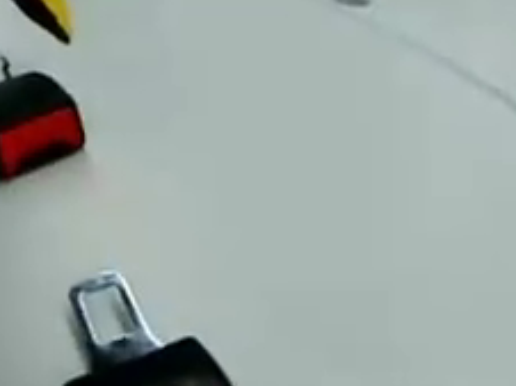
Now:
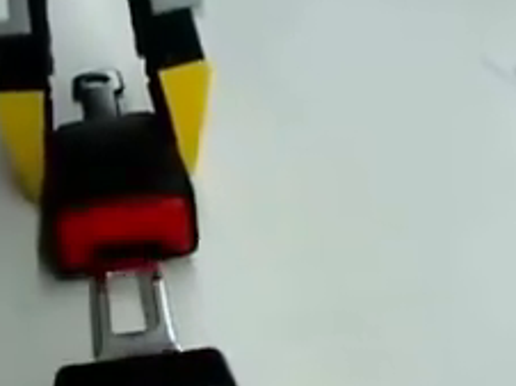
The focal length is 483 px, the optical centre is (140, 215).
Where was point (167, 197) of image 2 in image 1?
[57, 108]
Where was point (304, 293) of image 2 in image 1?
[160, 155]
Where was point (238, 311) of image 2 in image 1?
[116, 173]
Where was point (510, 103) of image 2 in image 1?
[325, 19]
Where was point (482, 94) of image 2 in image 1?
[300, 17]
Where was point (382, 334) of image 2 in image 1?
[218, 167]
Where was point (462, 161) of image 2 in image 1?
[277, 62]
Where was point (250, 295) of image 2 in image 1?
[122, 163]
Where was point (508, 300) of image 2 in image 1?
[318, 136]
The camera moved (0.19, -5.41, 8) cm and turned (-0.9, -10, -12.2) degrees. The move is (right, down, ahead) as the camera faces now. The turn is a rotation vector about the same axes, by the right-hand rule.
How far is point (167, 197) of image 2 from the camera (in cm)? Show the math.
Same point in image 1: (57, 108)
Lens distortion: small
Corrected for the turn = (57, 108) rotated by (0.9, 10, 12.2) degrees = (166, 95)
Disparity in y = 95 - 197 = -102 px
Pixels from centre = 95 - 215 = -120 px
Depth = (focal length · move down - pixels from centre · move ahead) / disparity = (483 · (-5.41) - (-120) · 8) / (-102) = (-2613.03 - (-960)) / (-102) = -1653.03 / (-102) = 16.2 cm
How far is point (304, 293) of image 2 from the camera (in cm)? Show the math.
Same point in image 1: (160, 155)
Lens distortion: too large to triangulate
Depth ≈ 15.9 cm
